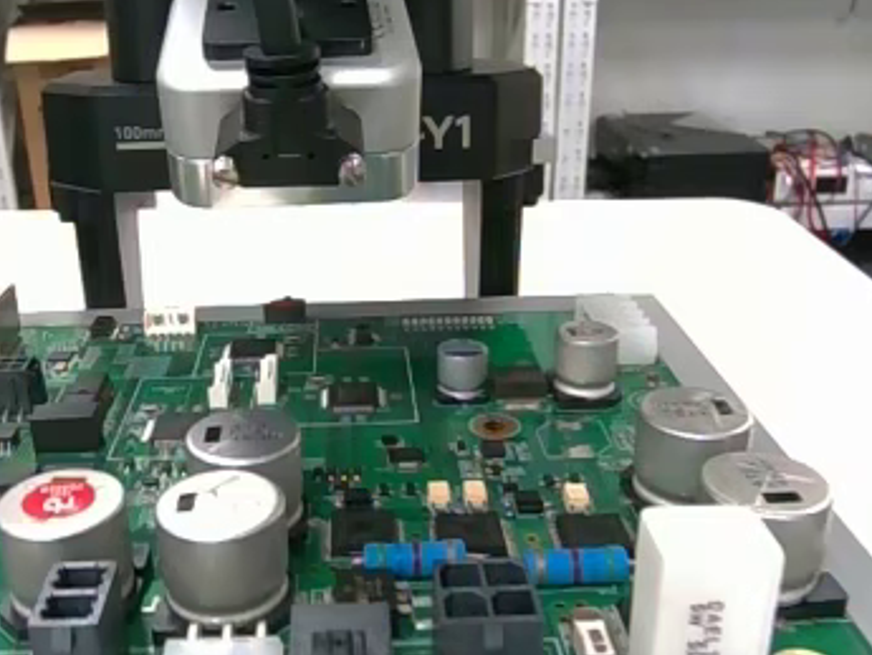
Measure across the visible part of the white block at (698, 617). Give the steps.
Physical size ≈ 1.7 cm
Edge pixels: (631, 612), (774, 624)
Size in pixels = √((774 − 631)² + (624 − 612)²) = 144 px
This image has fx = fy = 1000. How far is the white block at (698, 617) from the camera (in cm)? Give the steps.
Depth = focal length × physical size / size in pixels = 1000 × 1.7 / 144 = 11.8 cm
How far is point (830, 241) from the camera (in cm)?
245.6
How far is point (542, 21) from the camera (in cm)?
222.2
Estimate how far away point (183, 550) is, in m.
0.137
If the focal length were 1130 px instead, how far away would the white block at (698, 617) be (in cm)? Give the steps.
Depth = focal length × physical size / size in pixels = 1130 × 1.7 / 144 = 13.3 cm
